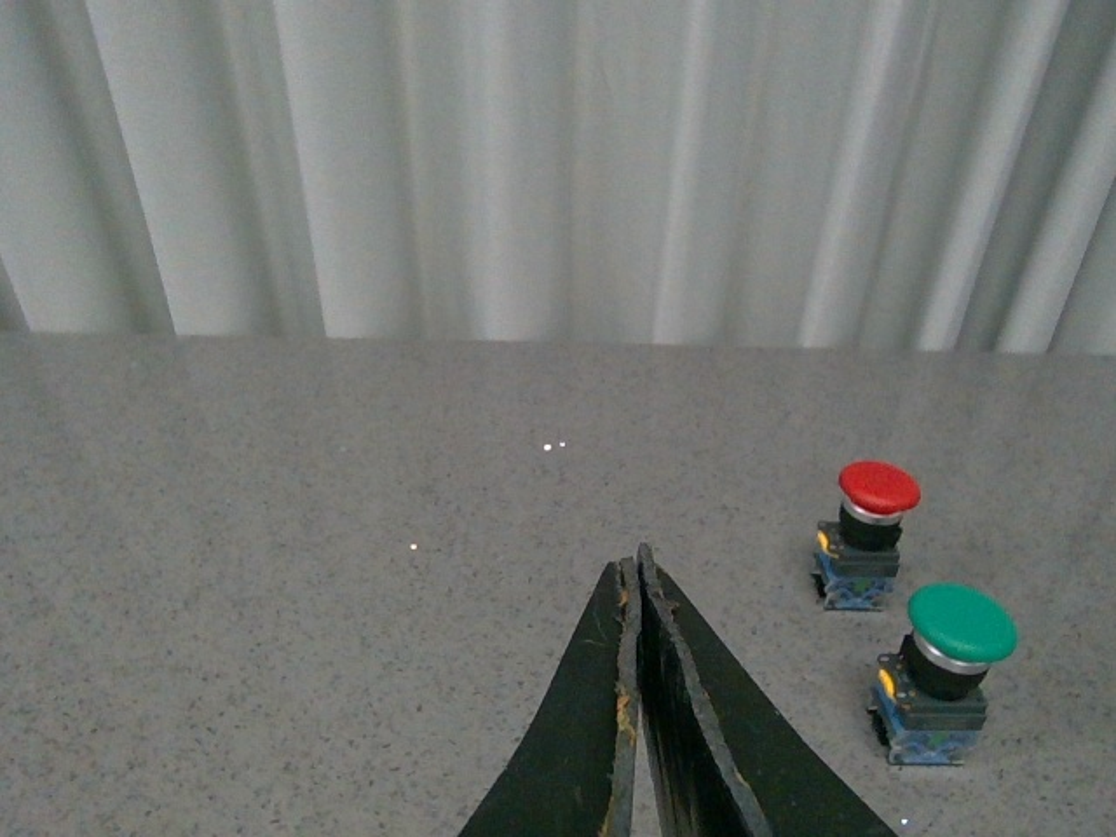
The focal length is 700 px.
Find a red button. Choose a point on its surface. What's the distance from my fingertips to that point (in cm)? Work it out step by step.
Where the fingertips would meet: at (628, 555), depth ≈ 10.2 cm
Red button: at (881, 489), depth ≈ 33.7 cm
Ahead = object depth − fingertip depth = 33.7 − 10.2 = 23.5 cm
Right of the fingertips ≈ 14.7 cm
Down from the fingertips ≈ 1.1 cm
Straight-line distance = √(ahead² + right² + down²) = √(23.5² + 14.7² + 1.1²) = 27.7 cm
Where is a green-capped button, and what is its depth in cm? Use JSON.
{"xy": [954, 618], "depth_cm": 26.6}
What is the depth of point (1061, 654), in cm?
34.6
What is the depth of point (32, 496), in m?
0.45
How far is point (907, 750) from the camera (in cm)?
29.0
